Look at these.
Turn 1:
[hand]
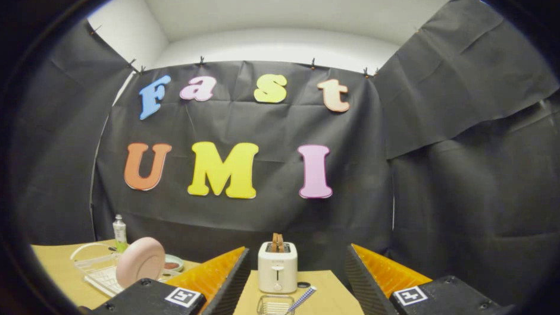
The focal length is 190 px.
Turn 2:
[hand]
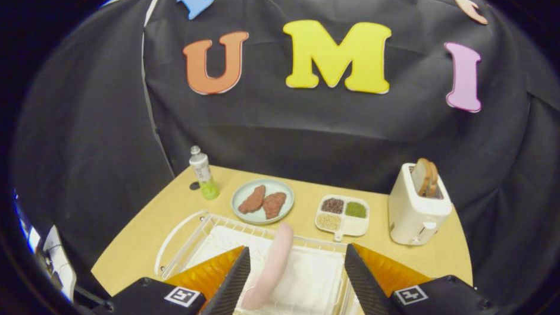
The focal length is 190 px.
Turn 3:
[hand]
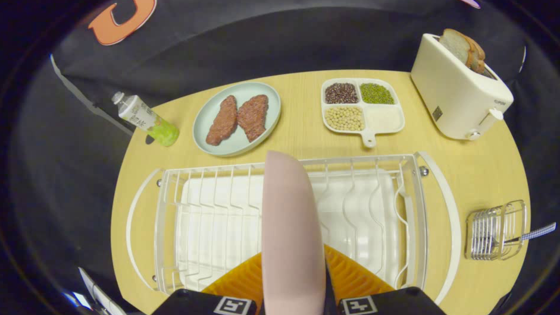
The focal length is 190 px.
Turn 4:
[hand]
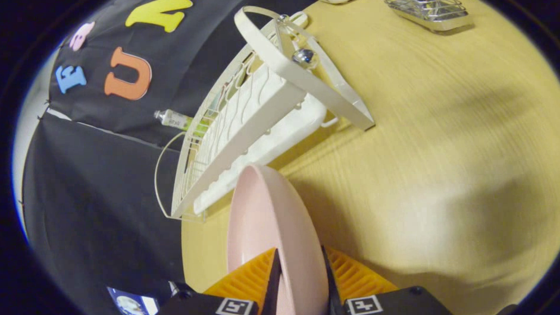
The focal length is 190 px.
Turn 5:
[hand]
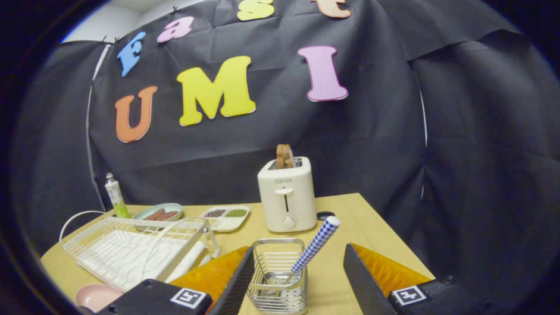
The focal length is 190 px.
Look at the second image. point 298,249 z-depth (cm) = 42.2
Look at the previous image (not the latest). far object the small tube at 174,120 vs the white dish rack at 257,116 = small tube
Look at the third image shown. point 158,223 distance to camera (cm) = 27.8
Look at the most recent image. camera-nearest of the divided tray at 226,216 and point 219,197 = divided tray at 226,216
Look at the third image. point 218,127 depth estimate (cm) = 42.3
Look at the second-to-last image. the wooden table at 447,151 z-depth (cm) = 8.8
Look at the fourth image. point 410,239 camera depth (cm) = 9.1
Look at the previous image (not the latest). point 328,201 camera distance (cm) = 15.9
